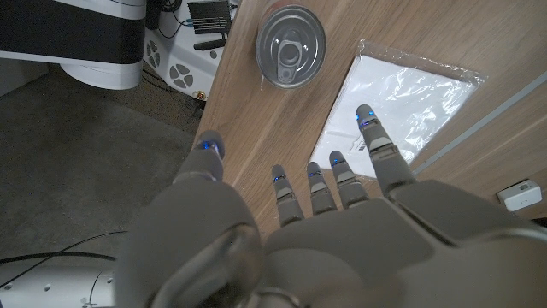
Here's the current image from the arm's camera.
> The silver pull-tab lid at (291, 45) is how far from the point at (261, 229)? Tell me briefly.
Estimated: 0.502 m.
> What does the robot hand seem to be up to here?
Reaching over a tabletop, perhaps to grasp something
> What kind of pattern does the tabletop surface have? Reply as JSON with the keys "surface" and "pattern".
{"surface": "tabletop", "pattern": "wood grain"}
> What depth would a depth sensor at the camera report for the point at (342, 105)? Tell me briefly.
Close to 0.326 m.
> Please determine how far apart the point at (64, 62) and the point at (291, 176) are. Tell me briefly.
Just about 0.499 m.
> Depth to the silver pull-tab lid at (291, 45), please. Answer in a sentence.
That's 0.184 m.
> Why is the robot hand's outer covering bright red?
It isn't red; it's grey.
